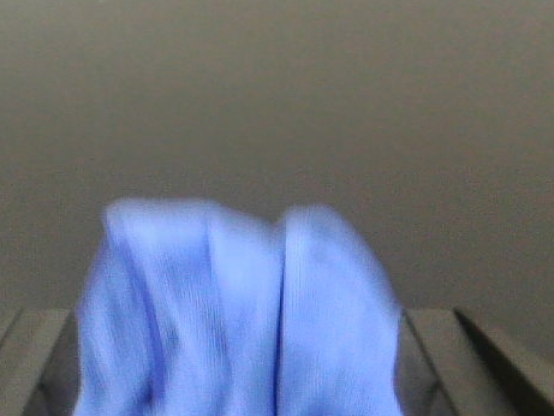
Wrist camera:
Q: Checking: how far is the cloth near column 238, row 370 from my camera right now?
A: Approximately 23.7 centimetres
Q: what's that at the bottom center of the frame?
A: a blue cloth, bunched up
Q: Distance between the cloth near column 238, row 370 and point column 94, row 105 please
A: Approximately 19.7 centimetres
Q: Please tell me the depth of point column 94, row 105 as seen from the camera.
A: Approximately 35.3 centimetres
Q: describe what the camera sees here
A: A blurry close-up of a bunched blue cloth at the bottom, between dark gripper parts, against a plain dark grey-brown background.
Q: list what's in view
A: blue cloth, gripper parts, plain dark background
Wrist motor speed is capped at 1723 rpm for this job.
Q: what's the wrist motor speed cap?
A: 1723 rpm
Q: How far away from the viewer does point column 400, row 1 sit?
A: Approximately 41.2 centimetres
